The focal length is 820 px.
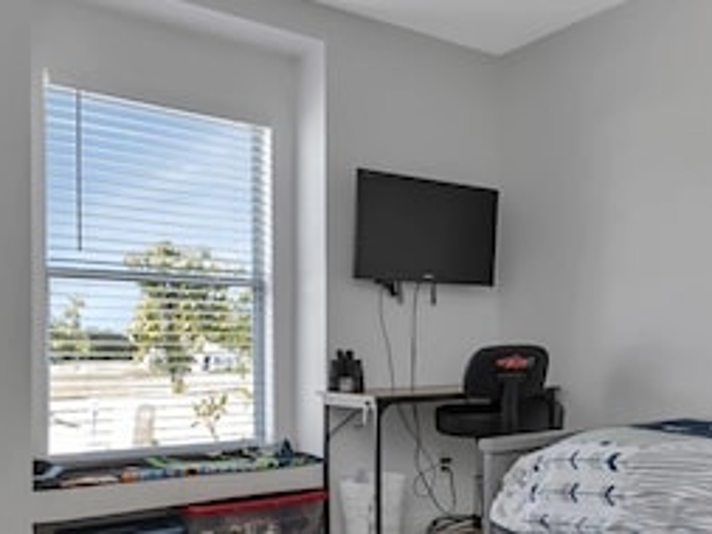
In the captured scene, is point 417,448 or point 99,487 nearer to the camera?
point 99,487

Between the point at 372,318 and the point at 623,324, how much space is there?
1277 mm

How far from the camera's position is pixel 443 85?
4.53 metres

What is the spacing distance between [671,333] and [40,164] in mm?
2787

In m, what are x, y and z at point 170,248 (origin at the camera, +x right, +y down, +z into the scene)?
(-0.82, -0.06, 4.11)

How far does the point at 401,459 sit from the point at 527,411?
2.75 feet

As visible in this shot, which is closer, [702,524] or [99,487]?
[702,524]

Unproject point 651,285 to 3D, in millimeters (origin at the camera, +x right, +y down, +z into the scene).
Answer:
(1361, 78, 3598)

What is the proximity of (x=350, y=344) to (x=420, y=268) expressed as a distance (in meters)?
0.52

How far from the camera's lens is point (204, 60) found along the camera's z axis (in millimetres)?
4256

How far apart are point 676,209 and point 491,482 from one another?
1630 millimetres

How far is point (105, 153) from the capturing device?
158 inches

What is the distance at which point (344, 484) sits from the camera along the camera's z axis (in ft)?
12.9

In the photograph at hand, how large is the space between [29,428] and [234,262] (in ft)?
4.21

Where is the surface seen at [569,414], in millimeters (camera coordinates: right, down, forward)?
(1095, 754, 4007)

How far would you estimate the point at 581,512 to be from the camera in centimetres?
226

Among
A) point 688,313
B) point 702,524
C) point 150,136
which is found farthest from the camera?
point 150,136

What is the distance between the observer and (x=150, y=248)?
13.3 feet

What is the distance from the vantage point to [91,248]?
3.92 m

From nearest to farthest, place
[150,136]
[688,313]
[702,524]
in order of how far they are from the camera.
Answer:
[702,524], [688,313], [150,136]

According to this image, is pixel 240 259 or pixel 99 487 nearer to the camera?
pixel 99 487

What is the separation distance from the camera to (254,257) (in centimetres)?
434

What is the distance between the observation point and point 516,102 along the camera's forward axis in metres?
4.56
